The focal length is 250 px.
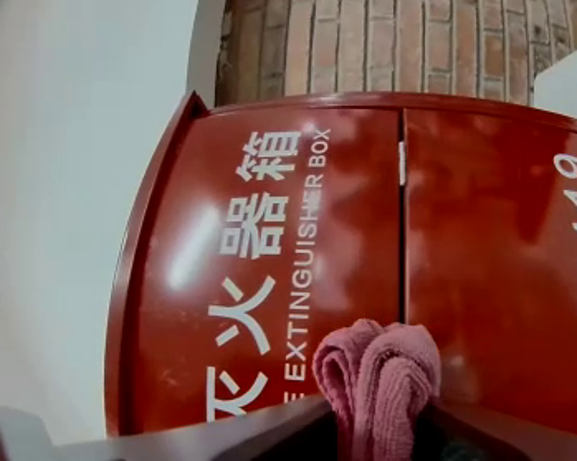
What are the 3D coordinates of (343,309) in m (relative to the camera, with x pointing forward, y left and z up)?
(0.135, -0.029, -0.045)

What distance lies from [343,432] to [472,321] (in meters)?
0.10

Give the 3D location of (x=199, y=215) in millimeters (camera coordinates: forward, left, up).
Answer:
(194, 66, 11)

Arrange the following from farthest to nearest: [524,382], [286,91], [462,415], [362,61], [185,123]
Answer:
1. [286,91]
2. [362,61]
3. [185,123]
4. [524,382]
5. [462,415]

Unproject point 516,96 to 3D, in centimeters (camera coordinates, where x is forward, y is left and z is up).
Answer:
(35.8, -44.4, 31.4)

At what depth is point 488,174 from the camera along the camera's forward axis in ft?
0.44

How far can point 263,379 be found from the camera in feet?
0.44

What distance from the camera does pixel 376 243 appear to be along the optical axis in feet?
0.47

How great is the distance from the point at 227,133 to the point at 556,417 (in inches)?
12.44

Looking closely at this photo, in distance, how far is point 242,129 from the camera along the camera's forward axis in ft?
0.71

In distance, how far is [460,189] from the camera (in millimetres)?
138

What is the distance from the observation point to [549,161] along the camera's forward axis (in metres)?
0.12

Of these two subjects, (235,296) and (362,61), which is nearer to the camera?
(235,296)

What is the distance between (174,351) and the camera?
16.2 cm

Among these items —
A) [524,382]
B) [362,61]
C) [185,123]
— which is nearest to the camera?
[524,382]

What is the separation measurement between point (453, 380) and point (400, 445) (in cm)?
6.7

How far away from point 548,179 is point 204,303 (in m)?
0.26

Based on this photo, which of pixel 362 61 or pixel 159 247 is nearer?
pixel 159 247

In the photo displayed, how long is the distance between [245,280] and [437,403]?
12.8 cm

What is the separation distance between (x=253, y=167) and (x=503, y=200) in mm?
179

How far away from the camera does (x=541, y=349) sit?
81 millimetres

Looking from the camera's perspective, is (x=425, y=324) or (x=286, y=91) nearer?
(x=425, y=324)

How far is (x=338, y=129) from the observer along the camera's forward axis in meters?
0.19
